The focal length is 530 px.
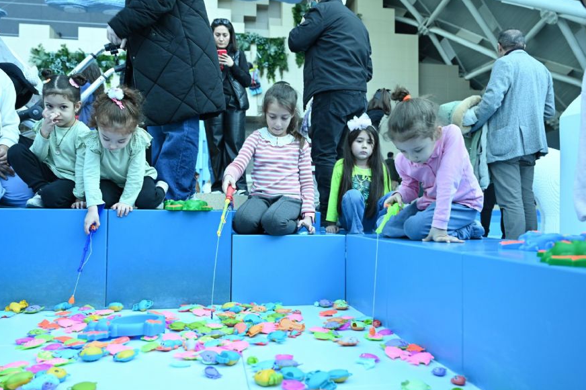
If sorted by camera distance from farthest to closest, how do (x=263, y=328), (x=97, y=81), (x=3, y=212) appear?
1. (x=97, y=81)
2. (x=3, y=212)
3. (x=263, y=328)

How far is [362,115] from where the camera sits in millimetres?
3133

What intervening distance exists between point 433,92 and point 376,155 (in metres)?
8.90

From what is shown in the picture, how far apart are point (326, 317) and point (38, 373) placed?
120 centimetres

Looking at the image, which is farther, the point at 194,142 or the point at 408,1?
the point at 408,1

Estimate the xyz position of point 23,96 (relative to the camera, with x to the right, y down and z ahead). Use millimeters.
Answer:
(-1590, -578, 3123)

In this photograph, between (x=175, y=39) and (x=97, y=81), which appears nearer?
(x=175, y=39)

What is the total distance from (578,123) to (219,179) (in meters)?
2.27

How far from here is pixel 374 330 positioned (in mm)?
1976

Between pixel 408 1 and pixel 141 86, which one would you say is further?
pixel 408 1

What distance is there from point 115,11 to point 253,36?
2921 mm

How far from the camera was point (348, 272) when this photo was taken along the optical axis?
2564 mm

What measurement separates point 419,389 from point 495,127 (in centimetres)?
218

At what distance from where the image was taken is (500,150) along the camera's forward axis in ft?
10.1

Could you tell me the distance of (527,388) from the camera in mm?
1223

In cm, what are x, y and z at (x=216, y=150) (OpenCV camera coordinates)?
(-55, -31, 375)

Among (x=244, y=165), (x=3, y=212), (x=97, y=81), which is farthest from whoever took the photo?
(x=97, y=81)

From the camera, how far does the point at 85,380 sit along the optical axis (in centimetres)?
146

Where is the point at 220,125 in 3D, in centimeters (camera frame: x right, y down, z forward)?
(-51, -49, 373)

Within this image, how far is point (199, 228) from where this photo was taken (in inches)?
98.5

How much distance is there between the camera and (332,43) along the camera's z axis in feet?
10.3

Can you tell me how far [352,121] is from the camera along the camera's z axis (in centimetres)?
305

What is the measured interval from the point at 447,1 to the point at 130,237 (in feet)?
29.3
